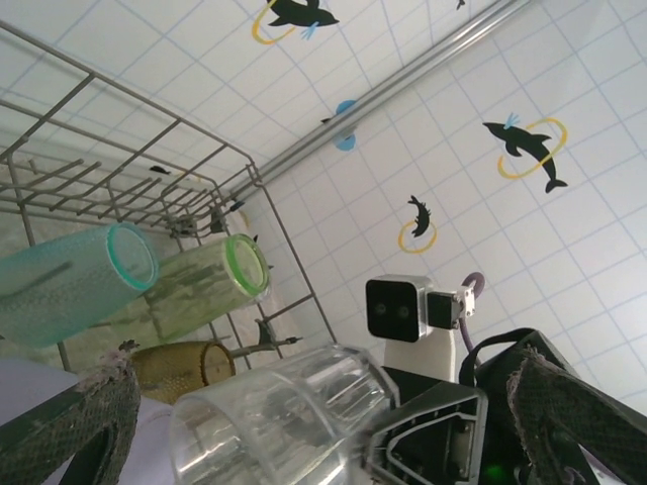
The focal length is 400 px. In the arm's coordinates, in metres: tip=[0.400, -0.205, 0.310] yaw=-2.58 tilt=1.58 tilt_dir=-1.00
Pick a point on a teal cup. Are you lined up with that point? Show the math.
Teal cup: at (72, 289)
Going straight down, the gripper lands: below the picture
Error right in the picture ≈ -0.039 m
Error up in the picture ≈ 0.165 m
Picture right, in the arm's axes = (cos(yaw), sin(yaw)) = (cos(-2.58), sin(-2.58)) = (-0.846, -0.533)
Picture up, in the arm's axes = (-sin(yaw), cos(yaw)) = (0.533, -0.846)
Move = error right · picture right + error up · picture up = -0.039 · (-0.846, -0.533) + 0.165 · (0.533, -0.846) = (0.121, -0.119) m
Target = tip + move = (0.400, -0.205) + (0.121, -0.119) = (0.521, -0.324) m
Length of the move = √(0.121² + (-0.119)²) = 0.170 m
Lined up (within 0.02 m)? 0.170 ≥ 0.02, so no
